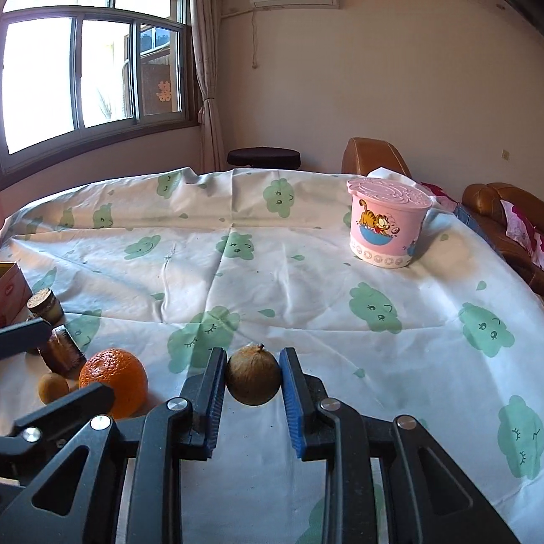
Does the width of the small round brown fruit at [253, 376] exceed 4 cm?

no

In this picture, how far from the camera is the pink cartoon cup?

22.5 cm

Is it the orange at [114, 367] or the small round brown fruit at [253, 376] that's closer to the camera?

the small round brown fruit

